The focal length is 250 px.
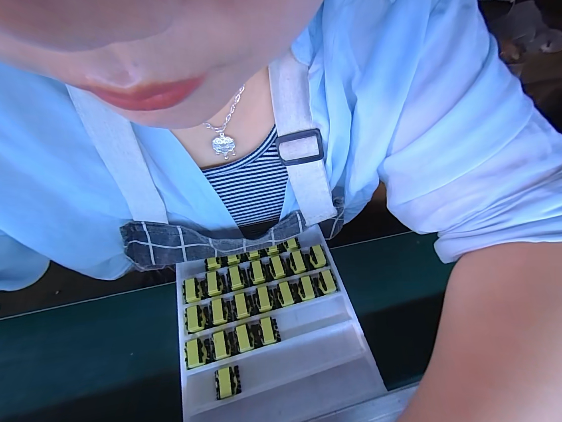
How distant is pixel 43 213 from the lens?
189 mm

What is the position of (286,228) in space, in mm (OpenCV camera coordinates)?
(6, 19, 258)

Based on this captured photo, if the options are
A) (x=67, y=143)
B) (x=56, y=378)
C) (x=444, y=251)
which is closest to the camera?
(x=67, y=143)

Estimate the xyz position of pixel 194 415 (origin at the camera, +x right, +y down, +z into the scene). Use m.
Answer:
(-0.078, 0.183, 0.221)

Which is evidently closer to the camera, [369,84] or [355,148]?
[369,84]

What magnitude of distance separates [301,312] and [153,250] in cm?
17.1

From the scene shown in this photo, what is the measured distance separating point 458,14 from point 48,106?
0.256m

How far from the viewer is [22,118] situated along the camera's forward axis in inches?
5.90

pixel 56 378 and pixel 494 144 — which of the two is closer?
pixel 494 144

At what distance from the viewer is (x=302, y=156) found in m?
0.201

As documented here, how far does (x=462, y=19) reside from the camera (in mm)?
148

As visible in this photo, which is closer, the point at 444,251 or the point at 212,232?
the point at 444,251

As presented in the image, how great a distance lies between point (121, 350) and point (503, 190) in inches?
14.19

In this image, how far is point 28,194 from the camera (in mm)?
177

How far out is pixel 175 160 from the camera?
20.2cm

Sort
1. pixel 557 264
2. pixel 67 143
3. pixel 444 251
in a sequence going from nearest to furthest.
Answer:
pixel 557 264 → pixel 67 143 → pixel 444 251

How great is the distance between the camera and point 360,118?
0.606ft

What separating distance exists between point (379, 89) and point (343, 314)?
227mm

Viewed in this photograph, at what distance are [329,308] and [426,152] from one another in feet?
0.631

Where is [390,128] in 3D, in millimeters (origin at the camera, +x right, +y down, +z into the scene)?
(79, -59, 177)

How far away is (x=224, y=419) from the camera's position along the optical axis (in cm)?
22.3

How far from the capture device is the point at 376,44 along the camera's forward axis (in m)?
0.154

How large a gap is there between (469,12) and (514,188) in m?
0.110
